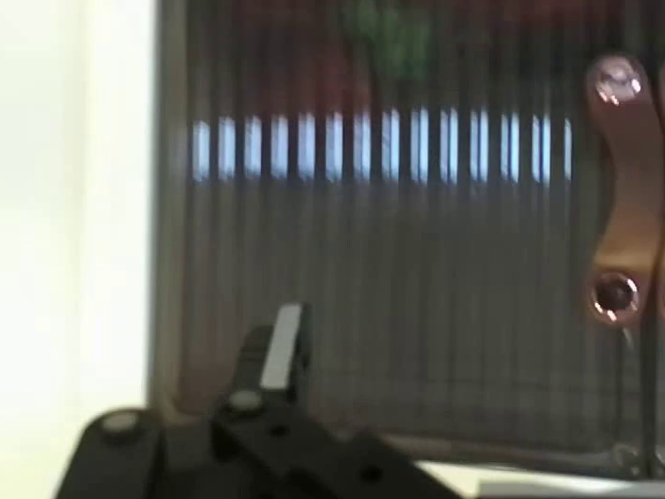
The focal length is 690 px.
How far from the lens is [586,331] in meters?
0.26

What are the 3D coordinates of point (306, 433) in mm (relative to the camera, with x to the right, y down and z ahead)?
(-4, 28, 108)

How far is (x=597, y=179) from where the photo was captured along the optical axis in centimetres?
25.8

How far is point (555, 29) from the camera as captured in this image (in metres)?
0.26

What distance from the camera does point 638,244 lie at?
0.817 ft

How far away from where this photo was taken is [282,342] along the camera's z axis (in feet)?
0.46

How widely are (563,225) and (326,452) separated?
192 millimetres

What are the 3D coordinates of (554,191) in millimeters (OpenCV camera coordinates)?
(86, -22, 265)

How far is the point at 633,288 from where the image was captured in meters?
0.25

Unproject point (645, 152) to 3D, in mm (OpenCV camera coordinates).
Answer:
(115, -35, 249)

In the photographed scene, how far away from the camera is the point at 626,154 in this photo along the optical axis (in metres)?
0.25

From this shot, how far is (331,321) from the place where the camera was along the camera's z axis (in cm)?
29.6

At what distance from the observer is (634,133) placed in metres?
0.25
